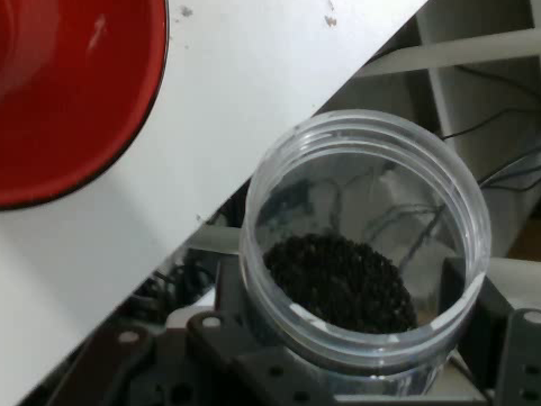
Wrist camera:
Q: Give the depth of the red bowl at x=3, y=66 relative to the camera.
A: approx. 29.4 cm
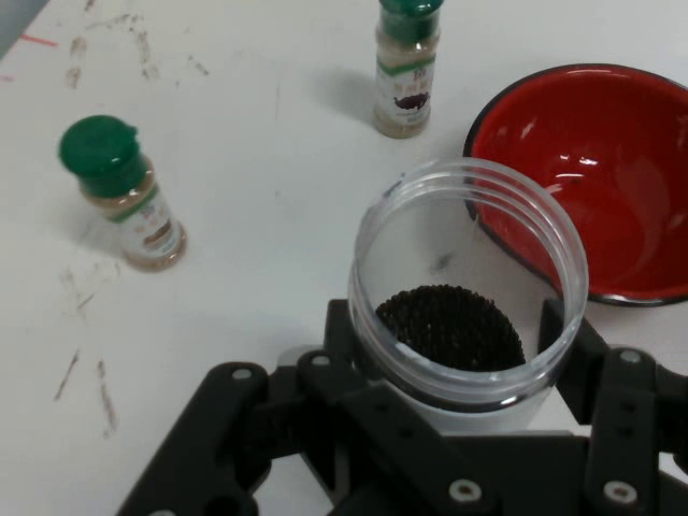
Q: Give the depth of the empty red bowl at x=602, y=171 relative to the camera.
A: approx. 40.0 cm
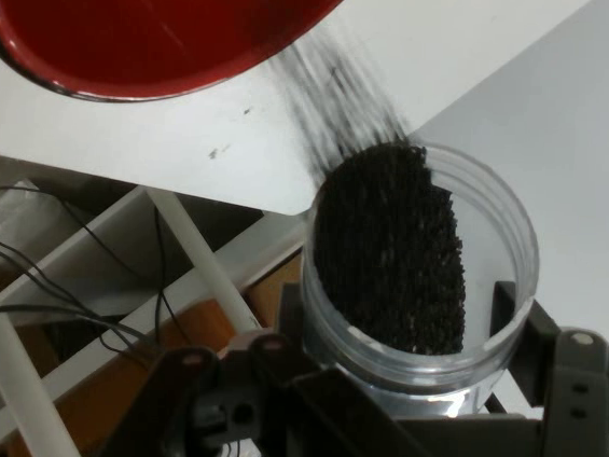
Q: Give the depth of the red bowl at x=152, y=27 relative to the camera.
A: approx. 24.6 cm
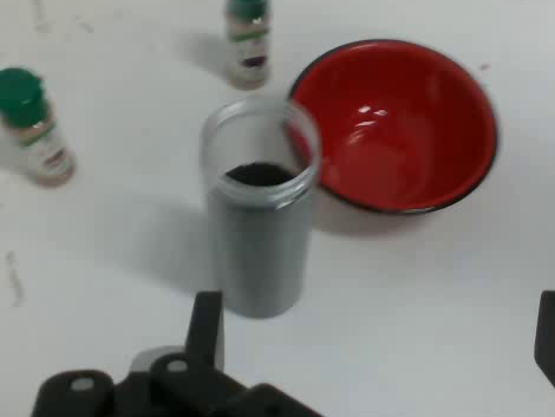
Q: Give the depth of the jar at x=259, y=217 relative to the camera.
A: approx. 37.1 cm
